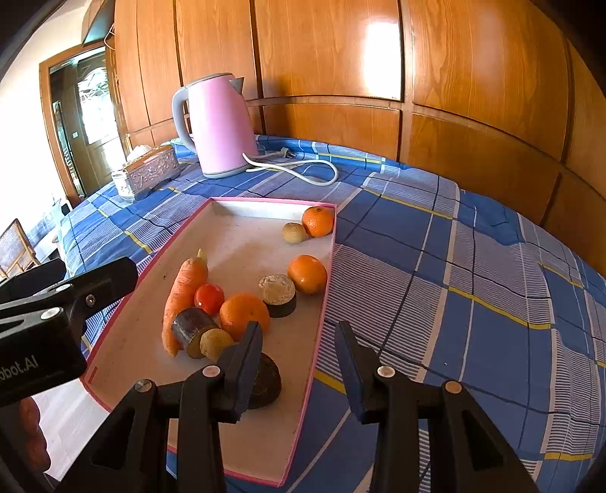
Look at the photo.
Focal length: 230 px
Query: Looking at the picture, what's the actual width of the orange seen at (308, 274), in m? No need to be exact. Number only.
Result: 0.03
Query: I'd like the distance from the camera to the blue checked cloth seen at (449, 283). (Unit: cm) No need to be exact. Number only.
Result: 23
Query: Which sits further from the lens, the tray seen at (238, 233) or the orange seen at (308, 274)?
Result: tray
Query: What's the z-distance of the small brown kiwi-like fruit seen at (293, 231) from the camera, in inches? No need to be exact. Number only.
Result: 11
